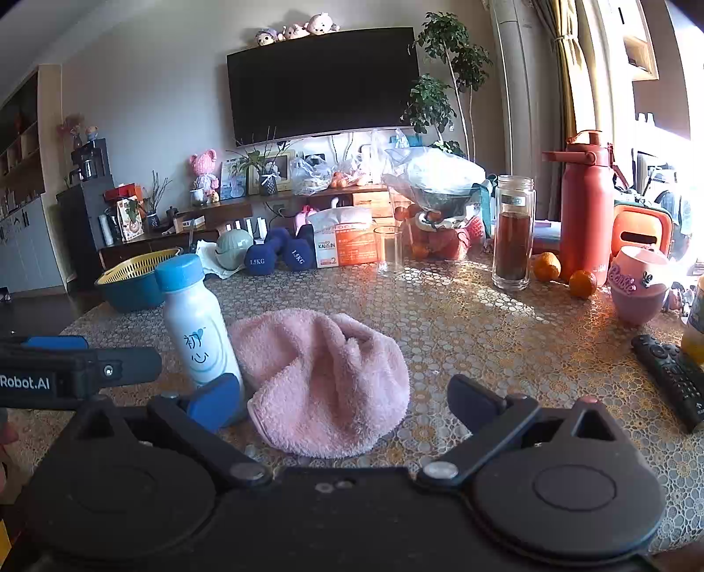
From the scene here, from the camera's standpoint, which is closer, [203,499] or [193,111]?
[203,499]

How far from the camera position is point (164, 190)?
2061 millimetres

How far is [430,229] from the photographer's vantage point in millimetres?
585

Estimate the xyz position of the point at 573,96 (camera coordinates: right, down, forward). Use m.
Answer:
(1.055, -0.942, 1.017)

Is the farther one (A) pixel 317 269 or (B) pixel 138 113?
(B) pixel 138 113

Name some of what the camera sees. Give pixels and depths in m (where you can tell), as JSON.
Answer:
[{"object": "remote", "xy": [671, 379]}, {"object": "bottle", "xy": [196, 326], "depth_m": 0.226}]

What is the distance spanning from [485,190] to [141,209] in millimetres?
2396

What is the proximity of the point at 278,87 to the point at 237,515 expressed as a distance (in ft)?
6.980

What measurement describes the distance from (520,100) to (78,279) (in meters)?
3.460

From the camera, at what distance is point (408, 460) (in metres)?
0.227

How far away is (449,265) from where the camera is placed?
0.578 meters

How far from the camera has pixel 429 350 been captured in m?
0.354

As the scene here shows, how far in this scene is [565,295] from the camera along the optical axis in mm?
431

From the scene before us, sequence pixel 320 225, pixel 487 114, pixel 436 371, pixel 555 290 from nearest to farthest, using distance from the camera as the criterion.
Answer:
pixel 436 371 → pixel 555 290 → pixel 320 225 → pixel 487 114

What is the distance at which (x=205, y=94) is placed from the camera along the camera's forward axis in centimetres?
175.3

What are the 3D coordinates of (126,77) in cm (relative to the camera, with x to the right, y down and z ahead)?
(-169.4, -171.8, 165.5)

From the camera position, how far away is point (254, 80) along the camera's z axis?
164.8cm

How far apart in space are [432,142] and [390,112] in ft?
0.990
